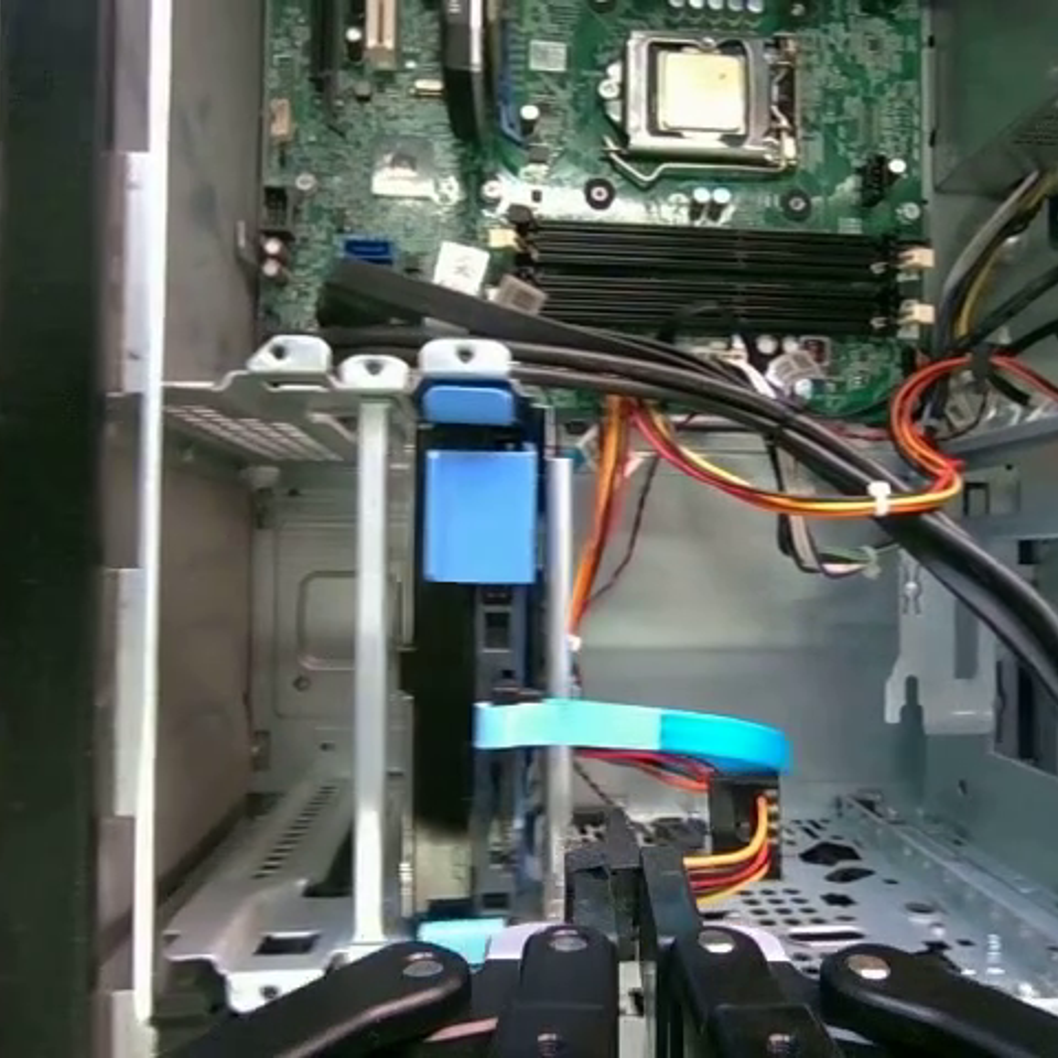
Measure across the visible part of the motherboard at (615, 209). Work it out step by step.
True span: about 24.4 cm
Endpoints: (263, 209), (922, 209)
Apparent span = 922 - 263 = 659 px
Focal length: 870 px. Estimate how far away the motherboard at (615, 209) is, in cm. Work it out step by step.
Distance = focal length * true span / apparent span = 870 * 24.4 / 659 = 32.2 cm
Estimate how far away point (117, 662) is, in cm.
15.6
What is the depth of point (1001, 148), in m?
0.308
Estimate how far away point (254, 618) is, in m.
0.316
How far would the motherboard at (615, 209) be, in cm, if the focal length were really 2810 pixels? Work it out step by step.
Distance = focal length * true span / apparent span = 2810 * 24.4 / 659 = 104.0 cm
